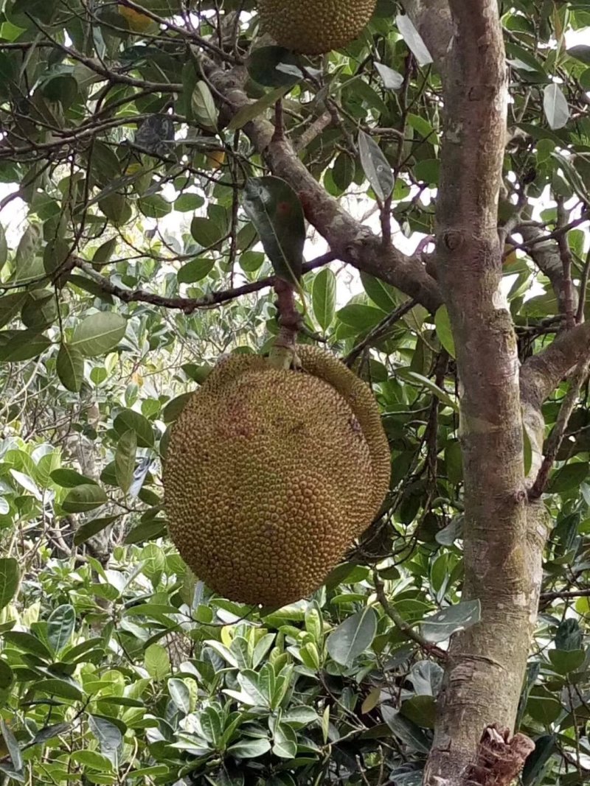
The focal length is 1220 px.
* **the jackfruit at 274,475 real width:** 0.3 m
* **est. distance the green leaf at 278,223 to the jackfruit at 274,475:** 0.3 m
